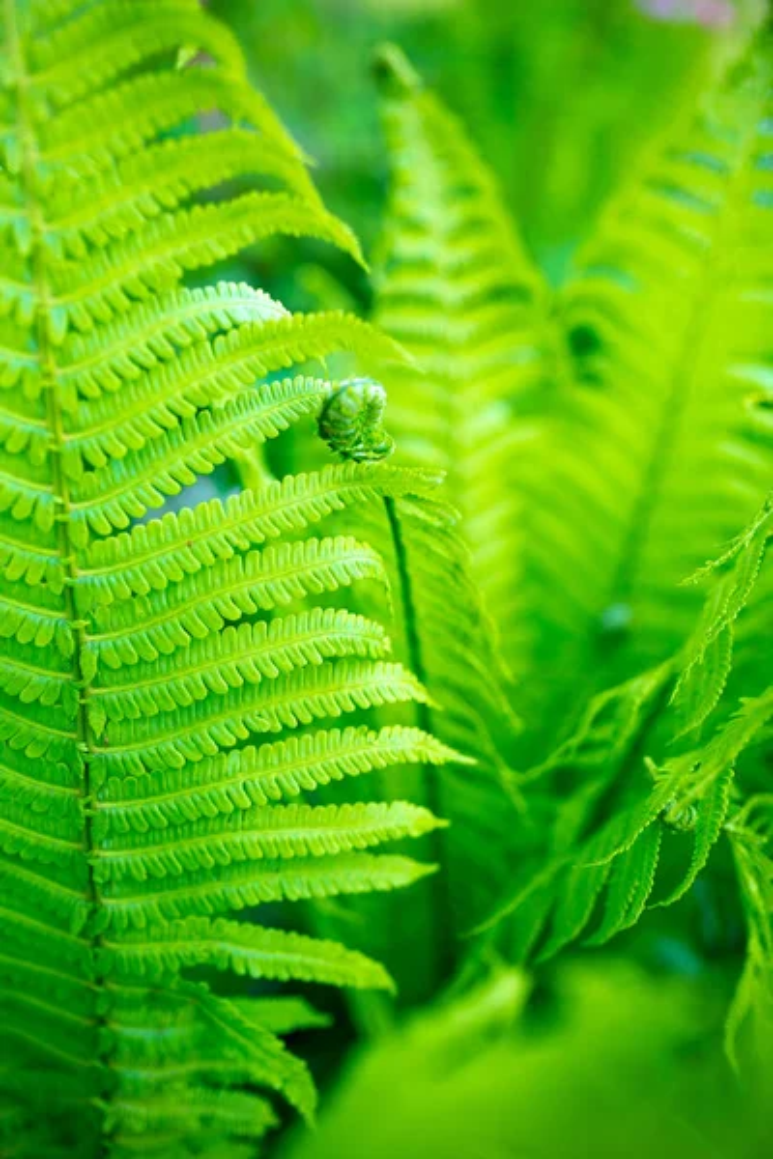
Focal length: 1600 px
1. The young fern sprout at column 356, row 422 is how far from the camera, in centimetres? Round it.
51 cm.
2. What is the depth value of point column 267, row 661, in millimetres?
533 mm.
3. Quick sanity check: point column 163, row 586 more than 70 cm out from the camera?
Nope.
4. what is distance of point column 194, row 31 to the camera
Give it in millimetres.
493 mm.
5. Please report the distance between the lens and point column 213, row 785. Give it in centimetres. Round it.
54 cm.
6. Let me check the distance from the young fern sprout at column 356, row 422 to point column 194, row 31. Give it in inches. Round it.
5 in.
